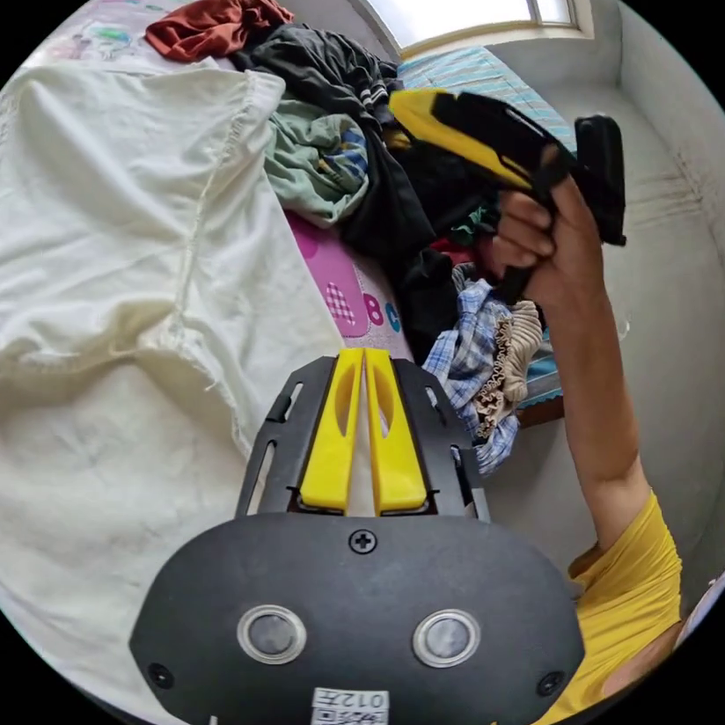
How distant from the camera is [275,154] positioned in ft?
0.87

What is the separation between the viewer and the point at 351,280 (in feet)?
1.26

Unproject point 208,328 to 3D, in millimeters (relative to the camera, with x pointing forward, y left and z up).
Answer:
(139, 99, 21)

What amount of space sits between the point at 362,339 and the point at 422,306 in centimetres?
24.0

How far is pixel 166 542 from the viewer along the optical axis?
0.263 feet

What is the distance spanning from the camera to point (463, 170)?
693 mm

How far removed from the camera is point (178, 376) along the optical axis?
0.12 metres

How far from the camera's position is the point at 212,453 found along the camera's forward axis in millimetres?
123

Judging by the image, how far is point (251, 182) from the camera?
0.610ft

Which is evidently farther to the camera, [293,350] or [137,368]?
[293,350]

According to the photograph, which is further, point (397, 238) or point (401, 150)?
point (401, 150)

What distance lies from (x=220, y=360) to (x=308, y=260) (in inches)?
7.94

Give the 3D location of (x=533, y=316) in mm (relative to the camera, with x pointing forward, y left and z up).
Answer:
(620, -502, 130)

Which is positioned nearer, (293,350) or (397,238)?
(293,350)

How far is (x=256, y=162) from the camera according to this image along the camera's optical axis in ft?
0.61

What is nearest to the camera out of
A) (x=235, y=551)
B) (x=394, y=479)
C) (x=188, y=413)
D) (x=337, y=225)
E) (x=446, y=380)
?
(x=235, y=551)

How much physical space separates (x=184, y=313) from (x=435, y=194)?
854mm

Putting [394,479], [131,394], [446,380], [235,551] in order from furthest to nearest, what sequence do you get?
[446,380] → [131,394] → [394,479] → [235,551]

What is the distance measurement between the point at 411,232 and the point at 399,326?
7.61 inches

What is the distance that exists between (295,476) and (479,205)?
104.3 cm

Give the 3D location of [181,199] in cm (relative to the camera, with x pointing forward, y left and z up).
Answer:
(13.0, 13.5, 12.1)

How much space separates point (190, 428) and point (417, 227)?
456mm

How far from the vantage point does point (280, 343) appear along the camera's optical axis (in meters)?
0.19
